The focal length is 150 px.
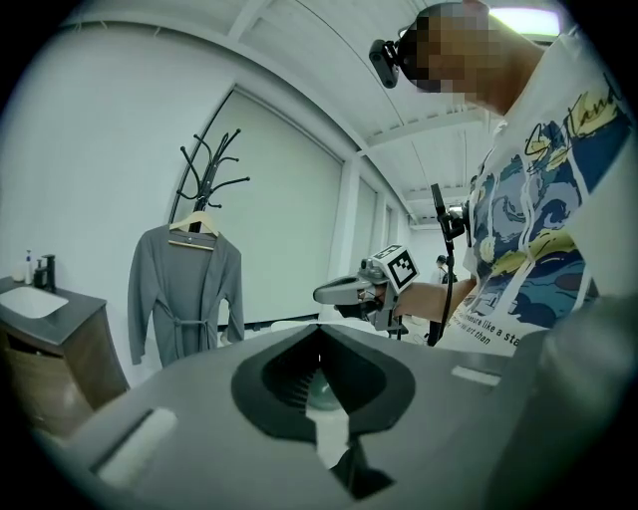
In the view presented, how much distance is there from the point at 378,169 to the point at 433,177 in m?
0.984

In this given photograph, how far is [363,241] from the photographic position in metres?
2.125

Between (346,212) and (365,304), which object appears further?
(346,212)

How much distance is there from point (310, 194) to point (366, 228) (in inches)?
42.30

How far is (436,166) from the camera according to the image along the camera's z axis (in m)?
1.691

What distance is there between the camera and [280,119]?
1153 millimetres

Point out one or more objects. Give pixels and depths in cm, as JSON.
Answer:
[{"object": "robe", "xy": [185, 290], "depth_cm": 49.2}]

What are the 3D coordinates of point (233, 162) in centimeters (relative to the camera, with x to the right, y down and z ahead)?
(-65.0, -68.9, 95.9)

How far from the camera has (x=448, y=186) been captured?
199.2 cm

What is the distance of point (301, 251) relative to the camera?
1.447 meters

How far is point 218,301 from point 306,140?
164.8 cm

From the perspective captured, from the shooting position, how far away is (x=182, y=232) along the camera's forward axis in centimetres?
48.6

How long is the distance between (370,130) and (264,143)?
1281 mm

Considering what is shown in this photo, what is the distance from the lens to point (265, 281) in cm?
121.6

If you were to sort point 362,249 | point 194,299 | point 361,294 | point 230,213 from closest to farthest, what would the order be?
point 361,294 → point 194,299 → point 230,213 → point 362,249

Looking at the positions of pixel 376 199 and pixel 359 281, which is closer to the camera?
pixel 359 281

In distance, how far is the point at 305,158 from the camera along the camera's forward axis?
4.568ft

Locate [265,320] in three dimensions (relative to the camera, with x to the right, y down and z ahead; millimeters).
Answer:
(-470, 597, 1223)
